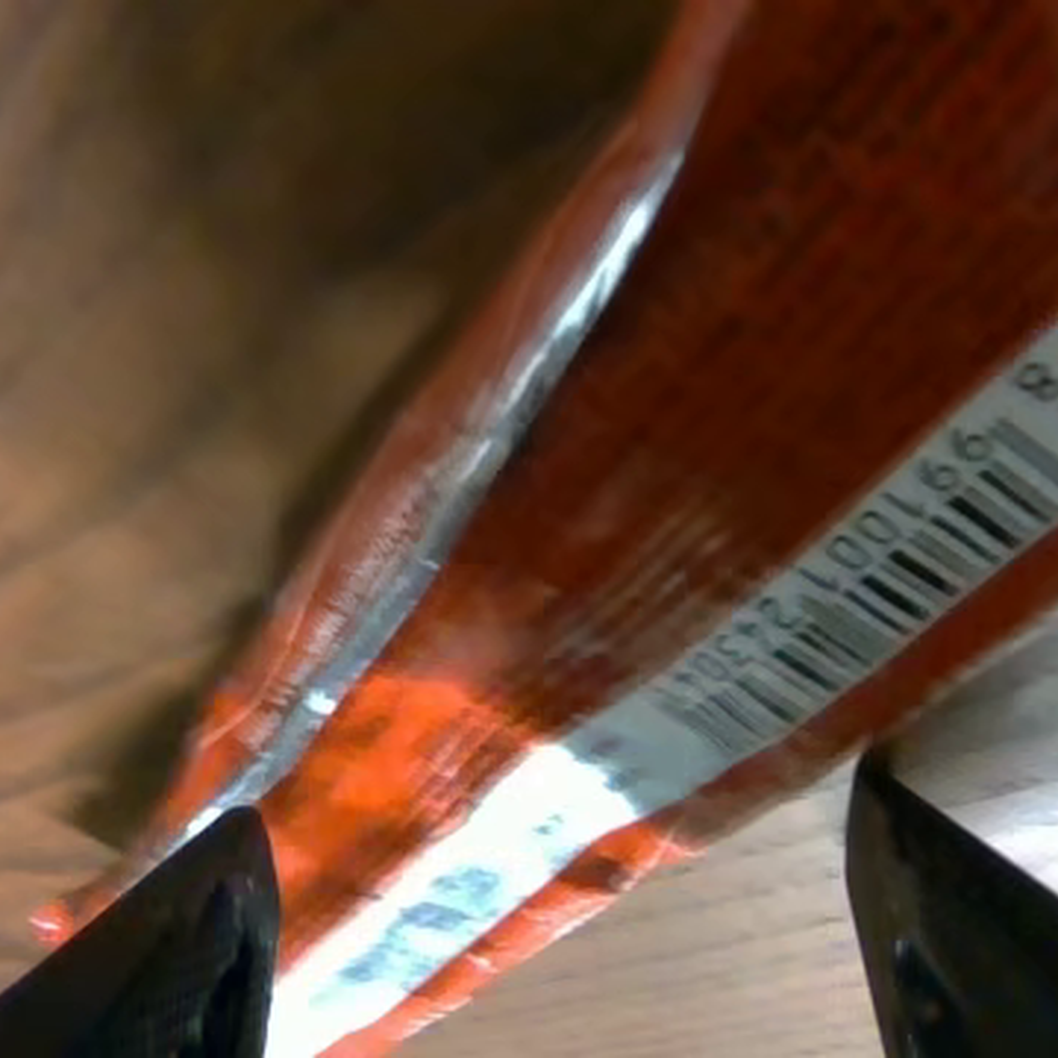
how big is the barcode lengthwise
1: 0.038 metres 2: 0.060 metres
1
